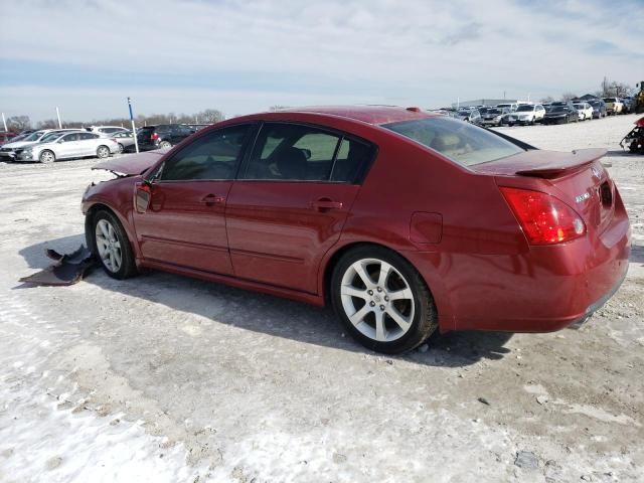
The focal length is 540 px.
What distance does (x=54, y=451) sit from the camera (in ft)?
8.55

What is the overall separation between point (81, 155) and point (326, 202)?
24.7 meters

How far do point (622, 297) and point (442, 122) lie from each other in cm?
196

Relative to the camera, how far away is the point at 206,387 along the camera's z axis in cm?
312

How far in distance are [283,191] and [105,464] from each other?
1972 mm

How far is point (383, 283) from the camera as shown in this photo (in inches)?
130

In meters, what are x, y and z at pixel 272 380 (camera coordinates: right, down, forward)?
(-0.29, 0.82, 3.18)

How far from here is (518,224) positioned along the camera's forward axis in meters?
2.79

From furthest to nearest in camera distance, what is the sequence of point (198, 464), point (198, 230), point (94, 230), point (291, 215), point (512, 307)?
point (94, 230), point (198, 230), point (291, 215), point (512, 307), point (198, 464)

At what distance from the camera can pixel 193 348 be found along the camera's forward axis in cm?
366

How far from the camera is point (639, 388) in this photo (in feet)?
9.46

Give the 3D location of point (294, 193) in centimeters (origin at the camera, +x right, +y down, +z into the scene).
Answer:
(-19, -32, 362)

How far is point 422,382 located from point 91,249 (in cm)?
398

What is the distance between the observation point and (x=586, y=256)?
9.33 ft

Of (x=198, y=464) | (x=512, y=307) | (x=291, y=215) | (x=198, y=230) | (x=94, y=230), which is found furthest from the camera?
(x=94, y=230)

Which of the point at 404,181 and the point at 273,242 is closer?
the point at 404,181

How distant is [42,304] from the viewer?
4664mm

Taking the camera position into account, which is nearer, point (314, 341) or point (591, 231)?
point (591, 231)

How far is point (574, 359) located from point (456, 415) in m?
1.00

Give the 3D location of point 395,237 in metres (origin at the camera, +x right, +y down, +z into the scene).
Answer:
(0.43, -0.02, 3.11)

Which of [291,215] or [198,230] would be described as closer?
[291,215]

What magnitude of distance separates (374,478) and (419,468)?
21cm

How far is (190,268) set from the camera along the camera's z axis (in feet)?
14.7
